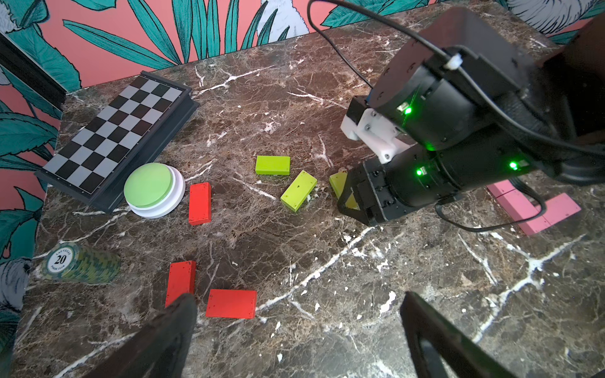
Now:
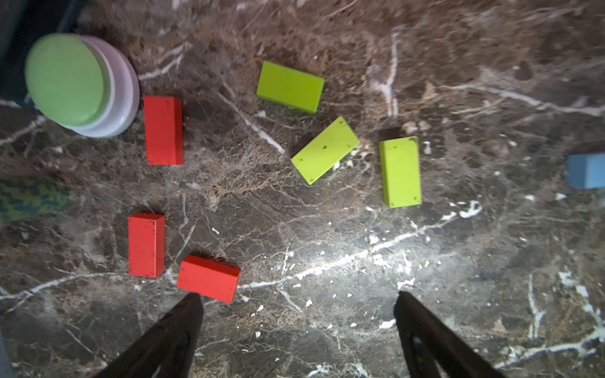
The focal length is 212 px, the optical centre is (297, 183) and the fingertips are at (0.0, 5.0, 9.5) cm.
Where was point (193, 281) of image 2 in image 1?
[218, 306]
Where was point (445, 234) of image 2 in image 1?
[390, 222]
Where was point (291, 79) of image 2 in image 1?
[272, 159]
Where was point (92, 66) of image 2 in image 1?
[166, 172]
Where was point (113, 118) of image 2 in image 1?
[170, 200]
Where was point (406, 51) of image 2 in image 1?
[327, 139]
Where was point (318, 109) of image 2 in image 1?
[290, 172]
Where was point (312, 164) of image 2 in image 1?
[293, 196]
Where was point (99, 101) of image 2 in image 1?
[166, 188]
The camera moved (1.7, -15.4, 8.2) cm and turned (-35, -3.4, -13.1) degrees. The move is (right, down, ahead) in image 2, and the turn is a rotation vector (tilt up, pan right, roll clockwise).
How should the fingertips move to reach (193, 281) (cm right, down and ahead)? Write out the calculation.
Same point in image 1: (218, 306)
Lens distortion: small
With the camera's turn undone = (218, 306) rotated by (35, 3.4, 13.1) degrees = (232, 149)
Shift in y = 149 - 281 = -132 px
Pixels from centre = 149 - 183 = -34 px
Depth = (focal length * move down - pixels from centre * move ahead) / shift = (212 * (-15.4) - (-34) * 8.2) / (-132) = (-3264.8 - (-278.8)) / (-132) = -2986 / (-132) = 22.6 cm
Right of the camera: about -11.1 cm
Down from the camera: about 9.8 cm
Offset = (right, down, depth) - fingertips = (-11.1, 9.8, 22.6) - (0.0, 5.0, 9.5) = (-11.1, 4.8, 13.1) cm
Would the fingertips close on that exact spot? no
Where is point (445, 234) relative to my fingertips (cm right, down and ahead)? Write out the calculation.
Same point in image 1: (390, 222)
Lens distortion: small
With the camera's turn undone = (390, 222) rotated by (35, 3.4, 13.1) degrees = (414, 111)
Shift in y = 111 - 234 = -123 px
Pixels from centre = 111 - 183 = -72 px
Depth = (focal length * move down - pixels from centre * move ahead) / shift = (212 * (-15.4) - (-72) * 8.2) / (-123) = (-3264.8 - (-590.4)) / (-123) = -2674.4 / (-123) = 21.7 cm
Right of the camera: about 15.2 cm
Down from the camera: about 4.9 cm
Offset = (right, down, depth) - fingertips = (15.2, 4.9, 21.7) - (0.0, 5.0, 9.5) = (15.2, -0.1, 12.2) cm
Would the fingertips close on that exact spot? no
